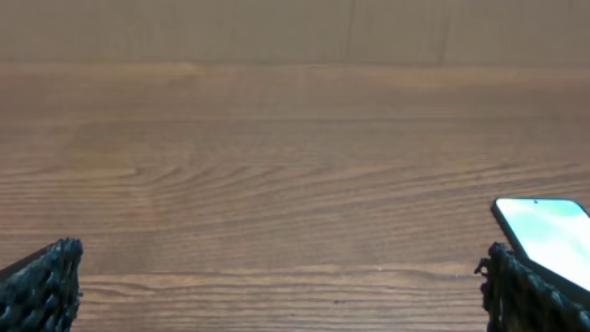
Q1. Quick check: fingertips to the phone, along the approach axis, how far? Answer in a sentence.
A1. Projected onto the approach axis, the distance from the fingertips to the phone comes to 18.4 cm.

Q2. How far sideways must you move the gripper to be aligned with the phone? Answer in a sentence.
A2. The arm's lateral step to align the jaws with the phone is 20.9 cm right.

